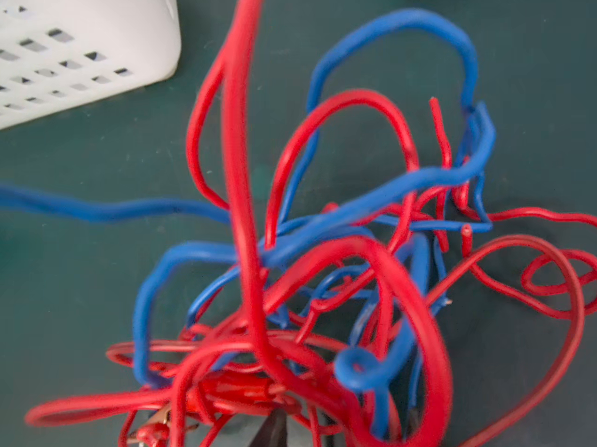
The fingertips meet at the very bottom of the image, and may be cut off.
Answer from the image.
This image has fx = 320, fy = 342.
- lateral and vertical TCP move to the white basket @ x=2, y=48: 118 mm left / 95 mm up.
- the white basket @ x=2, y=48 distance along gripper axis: 67 mm.
